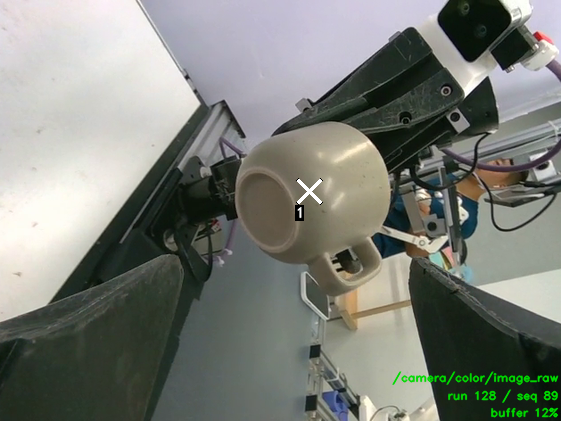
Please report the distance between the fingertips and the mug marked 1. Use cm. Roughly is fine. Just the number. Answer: 3
